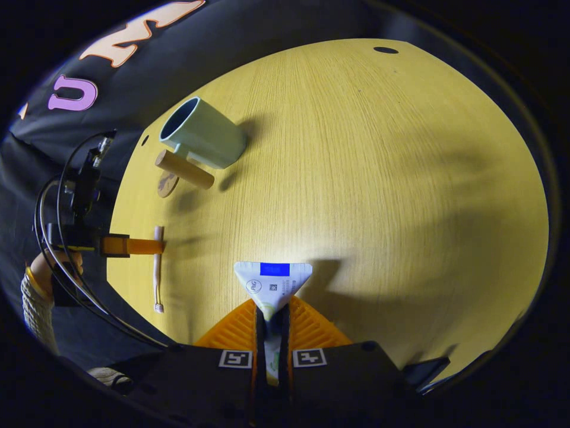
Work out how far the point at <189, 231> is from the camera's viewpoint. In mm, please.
260 millimetres
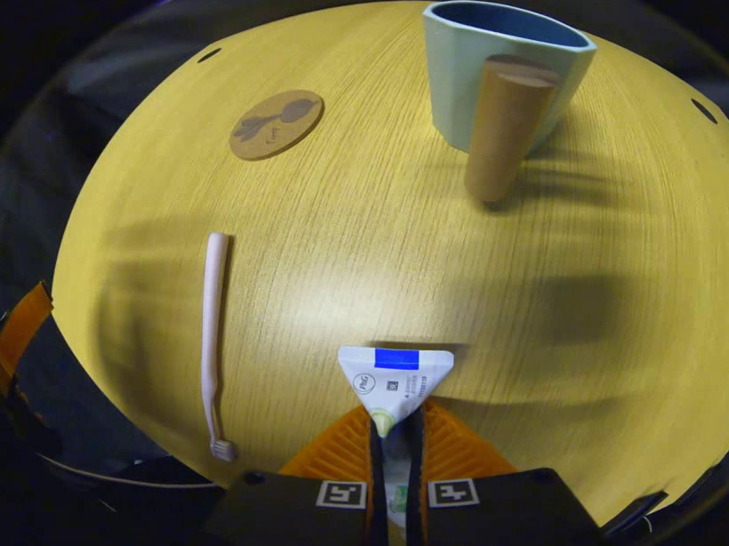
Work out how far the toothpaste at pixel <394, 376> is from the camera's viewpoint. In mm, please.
116 millimetres
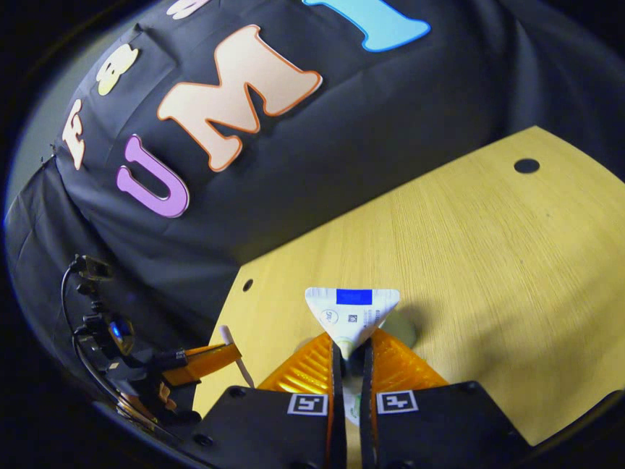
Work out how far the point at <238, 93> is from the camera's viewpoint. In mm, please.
424 millimetres
